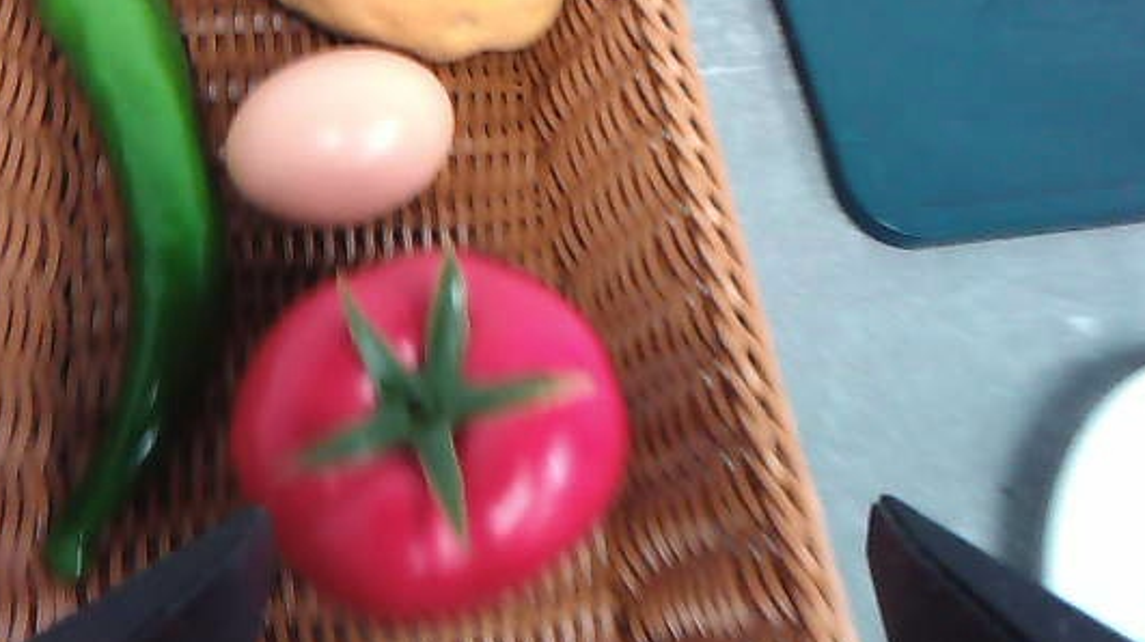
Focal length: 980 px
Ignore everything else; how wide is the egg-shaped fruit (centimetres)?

5.7 centimeters

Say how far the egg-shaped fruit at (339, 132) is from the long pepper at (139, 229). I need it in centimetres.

5.4 centimeters

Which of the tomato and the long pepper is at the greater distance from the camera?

the long pepper

